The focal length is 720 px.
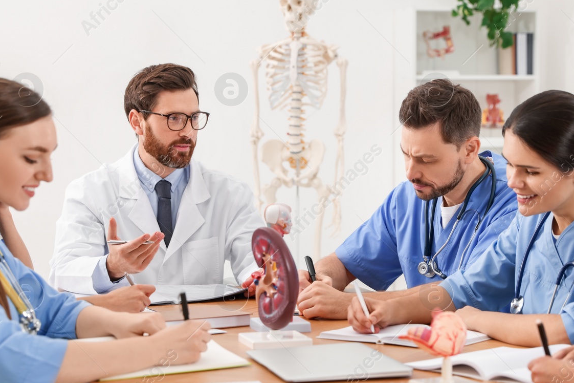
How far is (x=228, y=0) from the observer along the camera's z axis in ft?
15.7

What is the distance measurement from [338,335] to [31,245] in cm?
315

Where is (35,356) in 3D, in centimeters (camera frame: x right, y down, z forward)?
(-48, 31, 141)

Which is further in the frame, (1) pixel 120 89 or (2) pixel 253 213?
(1) pixel 120 89

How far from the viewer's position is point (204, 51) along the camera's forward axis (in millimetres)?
4765

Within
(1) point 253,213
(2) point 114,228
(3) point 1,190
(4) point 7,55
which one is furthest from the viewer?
(4) point 7,55

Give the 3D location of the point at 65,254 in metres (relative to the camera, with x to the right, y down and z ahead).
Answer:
(-0.81, 0.23, 2.71)

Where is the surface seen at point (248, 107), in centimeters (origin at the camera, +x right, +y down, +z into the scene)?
(-25, -56, 483)

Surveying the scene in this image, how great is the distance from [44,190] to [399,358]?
3.39 metres

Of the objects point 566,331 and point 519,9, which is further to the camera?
point 519,9

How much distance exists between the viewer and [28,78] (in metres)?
4.52

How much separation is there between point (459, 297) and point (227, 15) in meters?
3.14

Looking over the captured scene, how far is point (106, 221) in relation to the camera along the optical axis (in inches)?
113

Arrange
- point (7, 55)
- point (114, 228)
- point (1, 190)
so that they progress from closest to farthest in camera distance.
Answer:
point (1, 190)
point (114, 228)
point (7, 55)

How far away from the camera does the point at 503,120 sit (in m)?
4.89

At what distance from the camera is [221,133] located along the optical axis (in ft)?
15.8

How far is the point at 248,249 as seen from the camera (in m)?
2.96

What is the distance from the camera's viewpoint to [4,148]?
161cm

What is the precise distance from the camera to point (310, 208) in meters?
4.89

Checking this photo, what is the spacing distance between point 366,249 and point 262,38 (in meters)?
2.36

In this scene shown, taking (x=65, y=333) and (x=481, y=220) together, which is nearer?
(x=65, y=333)

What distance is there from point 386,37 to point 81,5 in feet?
6.57

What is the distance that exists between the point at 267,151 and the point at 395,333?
2.46 metres
